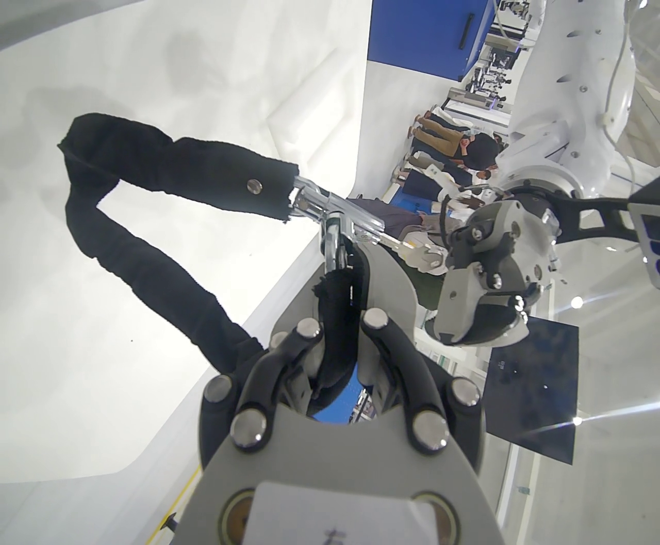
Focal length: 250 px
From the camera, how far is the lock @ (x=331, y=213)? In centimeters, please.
About 12.0cm.
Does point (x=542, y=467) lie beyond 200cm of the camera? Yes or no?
Yes.
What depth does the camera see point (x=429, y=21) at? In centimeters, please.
Looks like 116.7cm.
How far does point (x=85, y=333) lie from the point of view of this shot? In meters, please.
Somewhere near 0.280m.
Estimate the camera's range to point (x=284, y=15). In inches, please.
It's 13.4in away.
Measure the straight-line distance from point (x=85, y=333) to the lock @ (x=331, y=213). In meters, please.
Approximately 0.378m.
